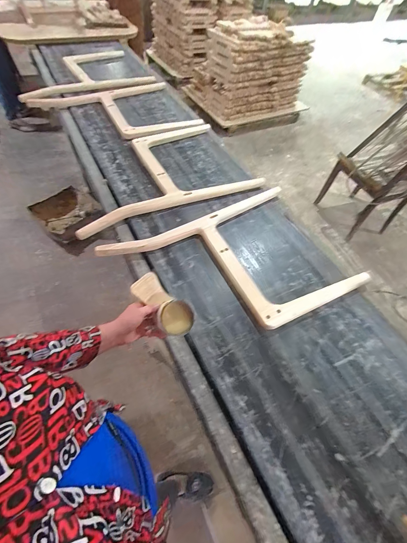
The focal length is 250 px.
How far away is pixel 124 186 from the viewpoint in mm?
1047

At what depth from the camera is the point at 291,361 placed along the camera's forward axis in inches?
27.53

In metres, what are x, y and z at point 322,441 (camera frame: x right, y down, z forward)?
(0.287, 0.409, 0.603)

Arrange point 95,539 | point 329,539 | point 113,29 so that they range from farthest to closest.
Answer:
point 113,29 → point 329,539 → point 95,539

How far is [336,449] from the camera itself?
0.596 m

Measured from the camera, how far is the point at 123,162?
1.151 metres

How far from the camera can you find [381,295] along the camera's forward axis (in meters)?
1.686

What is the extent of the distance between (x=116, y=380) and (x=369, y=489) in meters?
1.108

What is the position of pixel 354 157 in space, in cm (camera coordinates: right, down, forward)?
(98.8, -74.5, 159.8)

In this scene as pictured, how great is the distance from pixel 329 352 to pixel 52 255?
5.444 ft

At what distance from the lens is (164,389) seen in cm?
130.6

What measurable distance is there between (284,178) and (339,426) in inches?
80.81

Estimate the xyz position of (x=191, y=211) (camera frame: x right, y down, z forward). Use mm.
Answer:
(-49, -245, 1009)

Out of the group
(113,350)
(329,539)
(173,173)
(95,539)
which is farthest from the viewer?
(113,350)

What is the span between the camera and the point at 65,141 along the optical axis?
2.087 m

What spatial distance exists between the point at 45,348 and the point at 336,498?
0.676 meters

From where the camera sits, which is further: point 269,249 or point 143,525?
point 269,249

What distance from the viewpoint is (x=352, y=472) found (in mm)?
573

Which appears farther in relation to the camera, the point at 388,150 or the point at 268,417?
the point at 388,150

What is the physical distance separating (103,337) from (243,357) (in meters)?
0.380

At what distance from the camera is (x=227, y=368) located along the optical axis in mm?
681

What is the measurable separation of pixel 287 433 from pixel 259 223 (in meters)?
0.700

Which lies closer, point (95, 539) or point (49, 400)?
point (95, 539)
